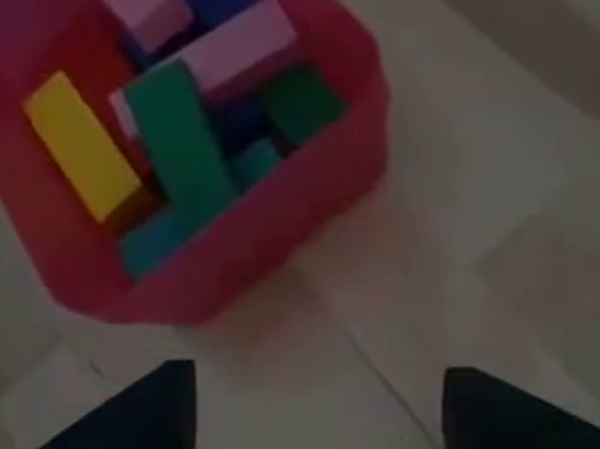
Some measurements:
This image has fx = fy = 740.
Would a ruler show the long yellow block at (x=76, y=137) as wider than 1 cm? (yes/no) yes
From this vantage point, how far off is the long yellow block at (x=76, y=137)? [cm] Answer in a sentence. From where the picture was taken, the long yellow block at (x=76, y=137) is about 31.0 cm away.
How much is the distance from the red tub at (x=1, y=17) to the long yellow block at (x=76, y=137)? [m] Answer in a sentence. distance from the red tub at (x=1, y=17) to the long yellow block at (x=76, y=137) is roughly 0.073 m
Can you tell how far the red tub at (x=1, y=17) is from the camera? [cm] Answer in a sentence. The z-distance from the camera to the red tub at (x=1, y=17) is 33.1 cm.
